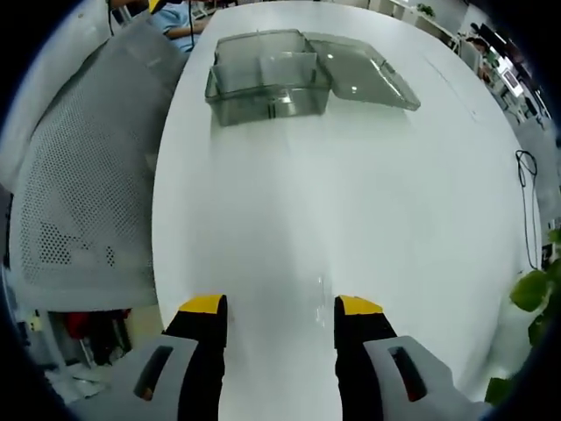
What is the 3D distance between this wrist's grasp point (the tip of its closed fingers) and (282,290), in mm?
9

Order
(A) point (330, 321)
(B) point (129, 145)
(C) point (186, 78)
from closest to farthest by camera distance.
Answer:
1. (A) point (330, 321)
2. (B) point (129, 145)
3. (C) point (186, 78)

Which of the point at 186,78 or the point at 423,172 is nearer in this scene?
the point at 423,172

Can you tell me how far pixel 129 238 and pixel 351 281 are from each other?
200 mm

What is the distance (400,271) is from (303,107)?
0.571ft

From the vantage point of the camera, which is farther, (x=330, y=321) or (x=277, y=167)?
(x=277, y=167)

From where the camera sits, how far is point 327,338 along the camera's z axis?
0.123 m

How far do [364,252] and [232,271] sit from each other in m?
0.107

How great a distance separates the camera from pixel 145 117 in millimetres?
178

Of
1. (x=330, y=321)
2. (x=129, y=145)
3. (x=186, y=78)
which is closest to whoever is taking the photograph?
(x=330, y=321)

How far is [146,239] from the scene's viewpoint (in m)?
0.149

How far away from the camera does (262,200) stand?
0.495 ft

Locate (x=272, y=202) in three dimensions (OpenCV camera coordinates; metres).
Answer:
(-0.007, -0.010, 0.150)

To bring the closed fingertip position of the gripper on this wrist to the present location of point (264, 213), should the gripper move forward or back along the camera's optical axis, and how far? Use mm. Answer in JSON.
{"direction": "forward", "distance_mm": 23}

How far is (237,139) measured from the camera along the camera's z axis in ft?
0.548

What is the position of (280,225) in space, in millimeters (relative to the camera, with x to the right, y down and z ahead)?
(-1, 9, 146)

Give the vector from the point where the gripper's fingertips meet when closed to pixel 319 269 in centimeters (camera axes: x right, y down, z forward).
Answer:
(2.6, -1.9, 1.1)

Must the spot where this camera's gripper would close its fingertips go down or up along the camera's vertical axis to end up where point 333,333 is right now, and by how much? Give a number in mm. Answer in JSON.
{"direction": "down", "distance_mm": 35}

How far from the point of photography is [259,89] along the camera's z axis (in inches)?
4.93

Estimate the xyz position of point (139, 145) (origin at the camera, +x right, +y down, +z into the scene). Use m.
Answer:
(-0.171, -0.084, 0.165)

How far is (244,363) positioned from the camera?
118mm

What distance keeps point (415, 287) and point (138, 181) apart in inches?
11.66

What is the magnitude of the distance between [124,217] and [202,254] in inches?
3.54

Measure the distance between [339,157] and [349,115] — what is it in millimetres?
60

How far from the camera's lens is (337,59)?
169mm

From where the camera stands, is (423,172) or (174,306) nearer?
(174,306)

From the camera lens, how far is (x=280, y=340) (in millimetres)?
124
